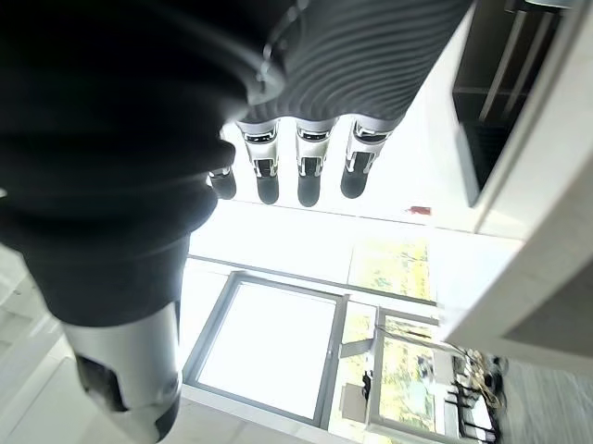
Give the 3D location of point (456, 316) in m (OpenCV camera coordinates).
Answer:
(0.240, 0.108, 0.399)

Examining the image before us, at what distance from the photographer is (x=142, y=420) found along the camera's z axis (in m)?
0.067

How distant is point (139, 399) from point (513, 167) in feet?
1.267

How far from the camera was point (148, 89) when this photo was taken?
0.167 ft

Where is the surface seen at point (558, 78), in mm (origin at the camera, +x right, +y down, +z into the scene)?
(246, -143, 252)

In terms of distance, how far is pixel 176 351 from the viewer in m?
0.073

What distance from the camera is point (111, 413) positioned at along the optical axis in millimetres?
69

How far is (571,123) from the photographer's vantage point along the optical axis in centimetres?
22.7

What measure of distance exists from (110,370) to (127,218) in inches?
1.31

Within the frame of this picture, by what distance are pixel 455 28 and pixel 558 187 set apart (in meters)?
0.243

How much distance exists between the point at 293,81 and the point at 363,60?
1.8cm

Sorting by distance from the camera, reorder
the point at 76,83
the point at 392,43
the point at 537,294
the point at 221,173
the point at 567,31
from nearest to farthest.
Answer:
the point at 76,83, the point at 392,43, the point at 221,173, the point at 567,31, the point at 537,294

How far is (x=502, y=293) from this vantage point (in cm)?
31.8

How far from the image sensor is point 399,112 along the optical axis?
0.306ft

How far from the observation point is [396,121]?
100 mm

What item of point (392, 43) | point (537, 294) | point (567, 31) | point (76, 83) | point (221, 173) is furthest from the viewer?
point (537, 294)

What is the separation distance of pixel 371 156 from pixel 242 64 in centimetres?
9.4

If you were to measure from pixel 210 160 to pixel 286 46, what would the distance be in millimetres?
31

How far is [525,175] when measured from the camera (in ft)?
0.928

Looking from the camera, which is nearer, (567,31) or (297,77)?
(297,77)

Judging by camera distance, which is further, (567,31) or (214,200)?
(567,31)

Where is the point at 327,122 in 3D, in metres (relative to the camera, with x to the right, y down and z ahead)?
(0.015, -0.039, 0.097)

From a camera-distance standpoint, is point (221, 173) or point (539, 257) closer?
point (221, 173)
